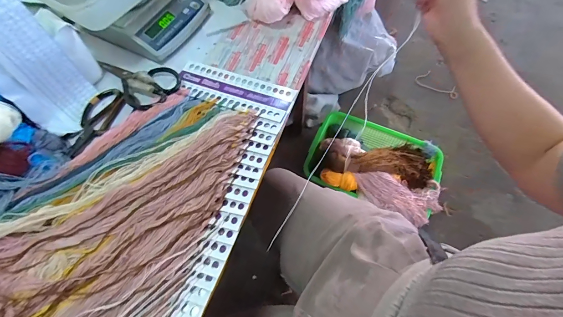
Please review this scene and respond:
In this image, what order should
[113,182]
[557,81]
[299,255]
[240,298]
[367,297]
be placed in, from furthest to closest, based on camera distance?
[557,81] → [240,298] → [299,255] → [113,182] → [367,297]

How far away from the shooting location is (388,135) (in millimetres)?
1114

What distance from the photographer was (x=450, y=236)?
3.548 feet

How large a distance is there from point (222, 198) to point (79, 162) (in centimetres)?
24.0

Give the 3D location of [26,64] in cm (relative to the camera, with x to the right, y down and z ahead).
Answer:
(-42.4, -15.6, 48.2)

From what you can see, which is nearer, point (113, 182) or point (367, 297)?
point (367, 297)

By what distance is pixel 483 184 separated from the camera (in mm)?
1125

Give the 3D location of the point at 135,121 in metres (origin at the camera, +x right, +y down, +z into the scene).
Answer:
(-0.258, -0.065, 0.511)

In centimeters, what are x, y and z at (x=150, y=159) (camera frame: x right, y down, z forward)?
(-21.2, 0.1, 46.9)

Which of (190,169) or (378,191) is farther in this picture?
(378,191)

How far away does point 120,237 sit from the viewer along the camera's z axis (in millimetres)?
416

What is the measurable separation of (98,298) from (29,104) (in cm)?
36.7

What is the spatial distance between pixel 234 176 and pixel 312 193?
8.92 inches

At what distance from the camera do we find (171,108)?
0.527m

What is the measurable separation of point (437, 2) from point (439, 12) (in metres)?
0.014

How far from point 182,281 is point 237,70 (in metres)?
0.402

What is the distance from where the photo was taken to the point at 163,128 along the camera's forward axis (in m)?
0.509

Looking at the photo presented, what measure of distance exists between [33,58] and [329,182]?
2.594ft

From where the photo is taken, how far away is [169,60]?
595 millimetres

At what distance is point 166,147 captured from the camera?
0.484 m

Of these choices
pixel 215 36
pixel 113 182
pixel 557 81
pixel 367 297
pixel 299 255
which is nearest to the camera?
pixel 367 297

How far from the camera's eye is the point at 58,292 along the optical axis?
1.249 ft

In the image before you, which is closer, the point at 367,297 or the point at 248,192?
the point at 367,297
